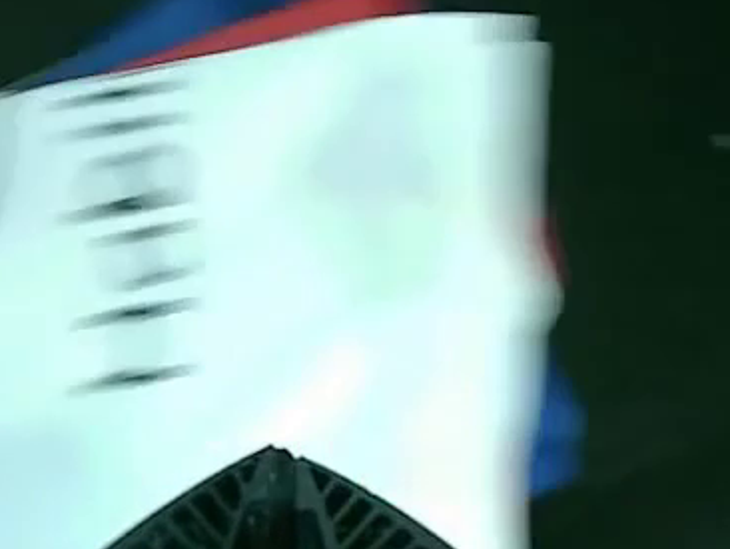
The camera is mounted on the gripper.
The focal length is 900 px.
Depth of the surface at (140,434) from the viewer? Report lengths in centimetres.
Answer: 25.7 cm
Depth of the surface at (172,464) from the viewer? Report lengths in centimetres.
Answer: 25.4 cm
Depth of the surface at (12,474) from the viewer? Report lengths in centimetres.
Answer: 25.4 cm
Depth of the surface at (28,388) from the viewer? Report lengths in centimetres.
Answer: 26.1 cm
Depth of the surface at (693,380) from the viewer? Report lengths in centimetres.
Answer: 26.8 cm
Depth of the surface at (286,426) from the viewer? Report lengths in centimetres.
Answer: 25.8 cm
